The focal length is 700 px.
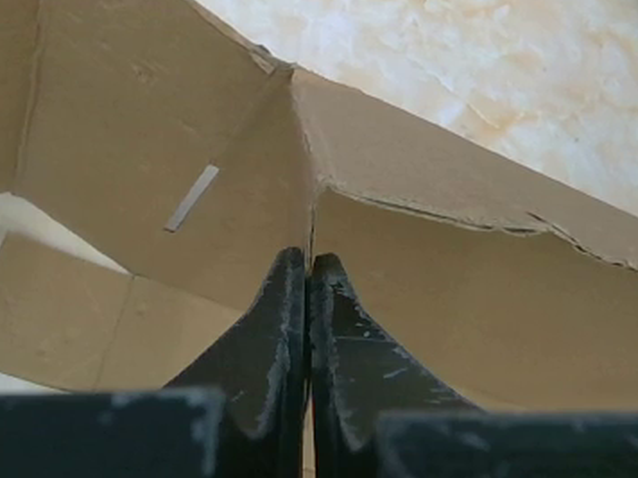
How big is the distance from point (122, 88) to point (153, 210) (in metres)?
0.062

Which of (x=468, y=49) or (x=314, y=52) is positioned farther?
(x=468, y=49)

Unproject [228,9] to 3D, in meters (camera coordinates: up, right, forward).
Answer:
(0.125, -0.049, 0.372)

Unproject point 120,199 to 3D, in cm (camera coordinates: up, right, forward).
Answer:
(1.6, -8.0, 28.1)

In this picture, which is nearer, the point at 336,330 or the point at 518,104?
the point at 336,330

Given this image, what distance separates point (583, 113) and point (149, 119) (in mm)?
330

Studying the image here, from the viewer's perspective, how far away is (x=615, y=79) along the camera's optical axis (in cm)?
48.8

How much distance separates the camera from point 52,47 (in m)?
0.228

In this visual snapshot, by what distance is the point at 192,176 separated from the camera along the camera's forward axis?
25.7 centimetres

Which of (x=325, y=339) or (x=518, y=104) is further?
(x=518, y=104)

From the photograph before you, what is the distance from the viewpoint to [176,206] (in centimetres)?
27.4

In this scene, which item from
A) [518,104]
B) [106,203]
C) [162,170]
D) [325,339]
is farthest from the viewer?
[518,104]

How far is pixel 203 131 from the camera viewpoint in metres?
0.236

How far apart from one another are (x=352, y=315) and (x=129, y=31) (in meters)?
0.144

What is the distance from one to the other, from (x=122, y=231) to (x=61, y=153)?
0.044m

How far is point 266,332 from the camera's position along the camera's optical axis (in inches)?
4.00

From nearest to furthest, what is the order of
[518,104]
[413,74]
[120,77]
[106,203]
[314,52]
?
1. [120,77]
2. [106,203]
3. [314,52]
4. [413,74]
5. [518,104]

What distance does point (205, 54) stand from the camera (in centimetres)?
21.0

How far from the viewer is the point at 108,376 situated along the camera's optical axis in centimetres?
30.3

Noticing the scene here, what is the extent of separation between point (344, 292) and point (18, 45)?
165 millimetres

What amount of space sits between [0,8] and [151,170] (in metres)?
0.078

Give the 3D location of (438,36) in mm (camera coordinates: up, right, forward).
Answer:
(127, 75, 430)

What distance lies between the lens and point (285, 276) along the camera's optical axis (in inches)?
5.14
